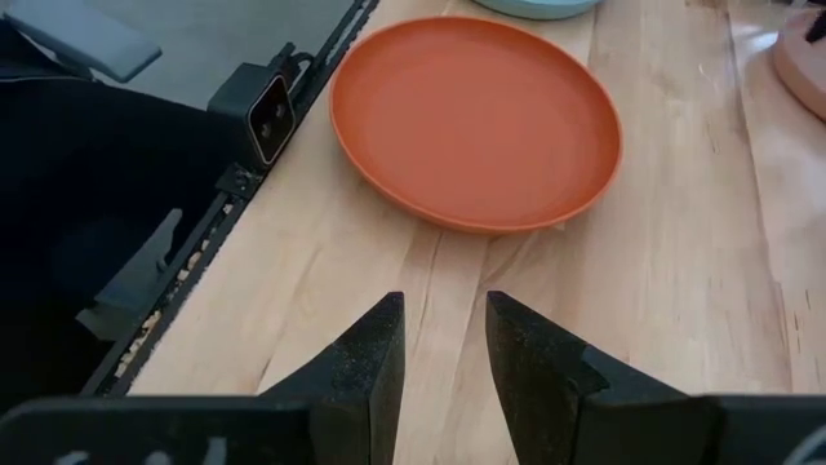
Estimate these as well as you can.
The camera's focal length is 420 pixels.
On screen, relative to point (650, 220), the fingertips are lower.
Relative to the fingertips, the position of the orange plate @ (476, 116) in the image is higher.
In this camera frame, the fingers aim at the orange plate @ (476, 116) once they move up.
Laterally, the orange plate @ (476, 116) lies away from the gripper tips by 36 mm right.
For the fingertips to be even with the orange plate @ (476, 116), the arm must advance 216 mm.
